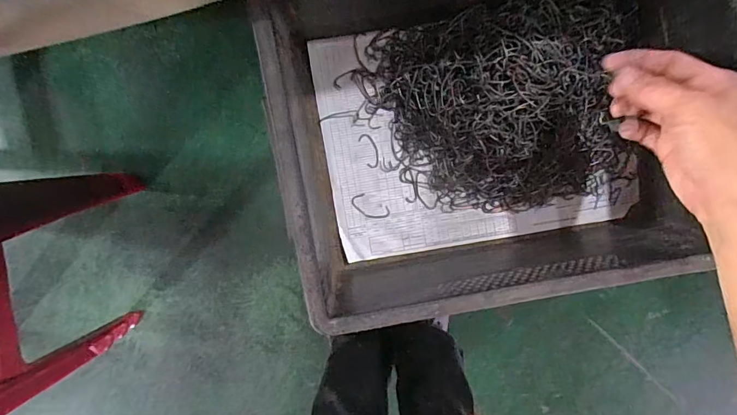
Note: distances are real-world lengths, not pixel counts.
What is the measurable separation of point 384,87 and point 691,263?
0.913 ft

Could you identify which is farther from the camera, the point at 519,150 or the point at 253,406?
the point at 253,406

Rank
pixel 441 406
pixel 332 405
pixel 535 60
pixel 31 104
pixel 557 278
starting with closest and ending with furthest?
pixel 557 278, pixel 535 60, pixel 332 405, pixel 441 406, pixel 31 104

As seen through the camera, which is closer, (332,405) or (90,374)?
(332,405)

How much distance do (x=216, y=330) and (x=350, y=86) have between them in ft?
2.390

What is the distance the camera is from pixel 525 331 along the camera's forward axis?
0.931 m

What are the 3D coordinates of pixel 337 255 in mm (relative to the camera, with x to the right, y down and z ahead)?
(-30, 47, 409)

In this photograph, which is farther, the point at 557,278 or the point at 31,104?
the point at 31,104

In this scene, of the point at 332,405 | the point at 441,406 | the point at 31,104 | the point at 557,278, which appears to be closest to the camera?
the point at 557,278

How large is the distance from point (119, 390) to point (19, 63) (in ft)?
2.393

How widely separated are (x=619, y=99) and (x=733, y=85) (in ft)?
0.201

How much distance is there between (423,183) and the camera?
40.8 cm

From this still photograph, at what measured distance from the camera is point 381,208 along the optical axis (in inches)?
16.04

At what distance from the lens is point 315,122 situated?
39.4 centimetres

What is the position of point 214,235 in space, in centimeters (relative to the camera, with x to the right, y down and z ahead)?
(-33.0, 6.0, 90.9)

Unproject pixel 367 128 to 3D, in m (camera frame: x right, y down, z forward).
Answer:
(-0.001, -0.074, 0.398)

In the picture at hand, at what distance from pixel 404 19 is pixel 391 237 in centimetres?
20.0

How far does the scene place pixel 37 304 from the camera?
2.992ft

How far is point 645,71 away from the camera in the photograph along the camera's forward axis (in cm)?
28.8

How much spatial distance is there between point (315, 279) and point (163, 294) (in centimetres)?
75.9

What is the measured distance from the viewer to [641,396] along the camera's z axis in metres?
0.960

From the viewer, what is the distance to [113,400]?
37.56 inches

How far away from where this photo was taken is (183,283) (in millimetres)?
917
